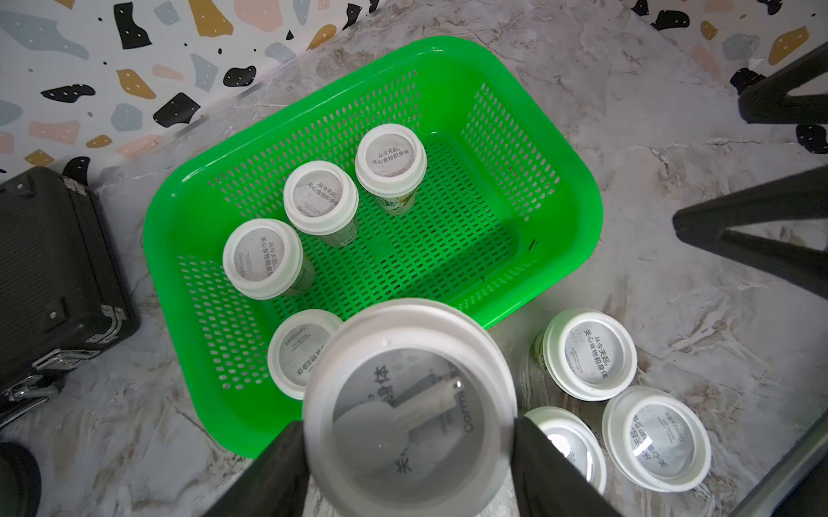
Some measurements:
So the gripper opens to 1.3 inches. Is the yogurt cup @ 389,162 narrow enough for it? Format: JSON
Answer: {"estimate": false}
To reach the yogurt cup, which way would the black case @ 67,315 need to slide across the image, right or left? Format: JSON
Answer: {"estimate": "right"}
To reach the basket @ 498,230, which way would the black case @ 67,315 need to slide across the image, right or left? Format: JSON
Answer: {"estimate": "right"}
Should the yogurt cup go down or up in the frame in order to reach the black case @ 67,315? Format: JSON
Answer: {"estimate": "down"}
